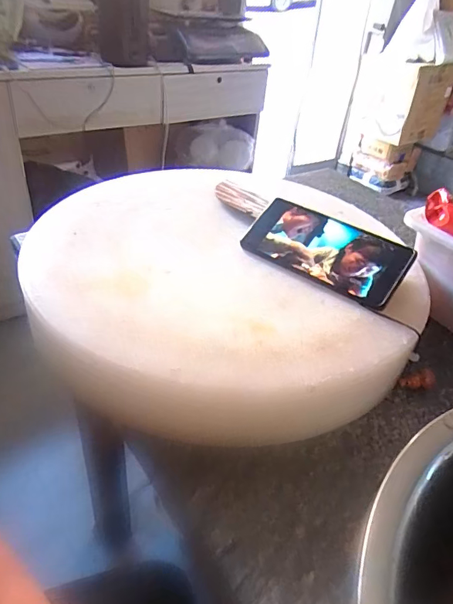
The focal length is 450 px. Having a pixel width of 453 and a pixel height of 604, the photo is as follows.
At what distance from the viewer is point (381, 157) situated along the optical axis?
253.3 centimetres

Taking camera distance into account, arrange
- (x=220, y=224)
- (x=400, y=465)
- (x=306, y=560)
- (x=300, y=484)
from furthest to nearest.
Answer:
(x=220, y=224), (x=300, y=484), (x=306, y=560), (x=400, y=465)

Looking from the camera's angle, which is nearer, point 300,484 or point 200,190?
point 300,484

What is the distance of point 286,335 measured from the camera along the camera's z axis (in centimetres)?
37.7

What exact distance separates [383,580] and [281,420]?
0.494 feet

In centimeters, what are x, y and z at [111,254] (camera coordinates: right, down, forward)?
(-11.5, -4.8, 45.3)

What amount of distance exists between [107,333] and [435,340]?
35.0cm

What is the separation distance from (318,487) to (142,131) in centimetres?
147.4

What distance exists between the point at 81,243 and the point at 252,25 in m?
1.96

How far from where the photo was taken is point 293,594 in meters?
0.29

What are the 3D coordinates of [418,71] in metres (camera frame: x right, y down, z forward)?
(0.992, -1.192, 2.339)

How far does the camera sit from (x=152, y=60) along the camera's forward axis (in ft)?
4.59

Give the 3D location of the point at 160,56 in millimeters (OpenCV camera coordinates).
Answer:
(-207, -770, 1422)

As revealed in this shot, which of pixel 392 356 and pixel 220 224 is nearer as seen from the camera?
pixel 392 356

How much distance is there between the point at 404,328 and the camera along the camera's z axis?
0.40 metres

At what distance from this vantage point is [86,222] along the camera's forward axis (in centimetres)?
49.8

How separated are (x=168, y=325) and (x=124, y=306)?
4.8cm

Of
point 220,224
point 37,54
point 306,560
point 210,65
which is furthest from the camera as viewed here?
point 210,65

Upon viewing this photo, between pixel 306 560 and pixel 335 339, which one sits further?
pixel 335 339

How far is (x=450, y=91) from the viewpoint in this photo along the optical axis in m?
2.38

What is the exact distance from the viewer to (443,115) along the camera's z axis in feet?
8.18

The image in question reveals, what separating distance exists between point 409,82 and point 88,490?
7.579ft

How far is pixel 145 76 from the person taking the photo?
1.45 m
